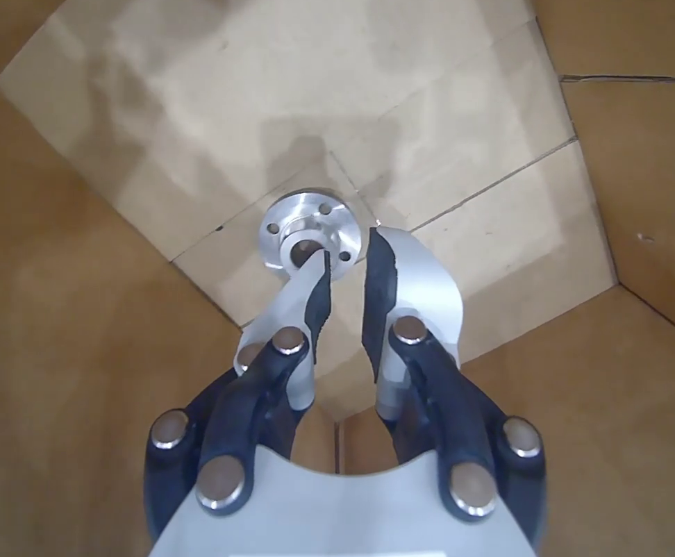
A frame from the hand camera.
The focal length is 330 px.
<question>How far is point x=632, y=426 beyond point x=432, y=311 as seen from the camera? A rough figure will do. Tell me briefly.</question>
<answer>Point x=632, y=426 sits 5 centimeters further back.</answer>
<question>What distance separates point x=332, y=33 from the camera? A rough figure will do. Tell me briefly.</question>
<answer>Maybe 13 centimeters.</answer>
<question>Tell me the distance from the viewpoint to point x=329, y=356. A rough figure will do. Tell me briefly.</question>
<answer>I'd say 24 centimeters.</answer>
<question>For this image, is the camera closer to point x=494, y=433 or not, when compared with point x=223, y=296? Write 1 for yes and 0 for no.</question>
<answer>1</answer>
